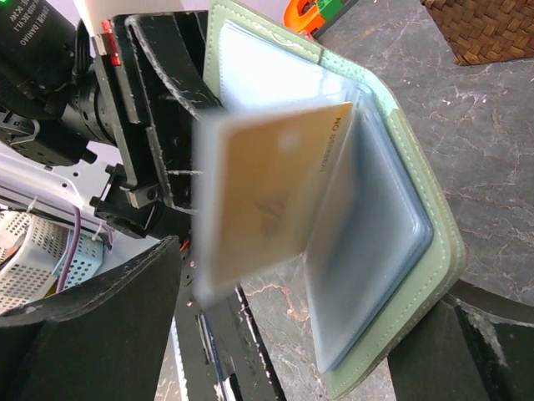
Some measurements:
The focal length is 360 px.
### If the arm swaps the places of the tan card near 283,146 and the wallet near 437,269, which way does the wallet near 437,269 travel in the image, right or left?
left

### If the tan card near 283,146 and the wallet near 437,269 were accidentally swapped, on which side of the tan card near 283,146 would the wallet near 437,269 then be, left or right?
left

